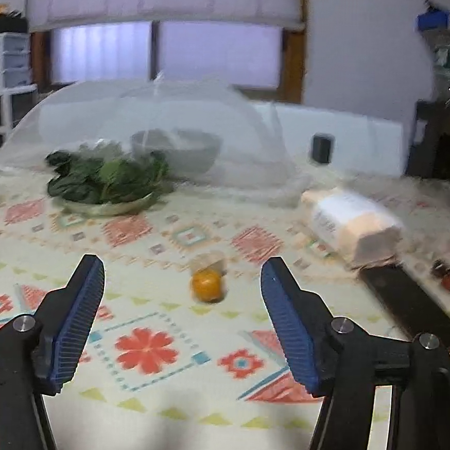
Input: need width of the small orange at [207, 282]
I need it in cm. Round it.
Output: Around 3 cm
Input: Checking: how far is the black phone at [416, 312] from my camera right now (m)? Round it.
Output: Around 0.24 m
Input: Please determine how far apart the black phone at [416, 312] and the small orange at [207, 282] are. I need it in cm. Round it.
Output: Around 23 cm
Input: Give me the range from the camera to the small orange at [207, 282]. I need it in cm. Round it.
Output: Around 29 cm
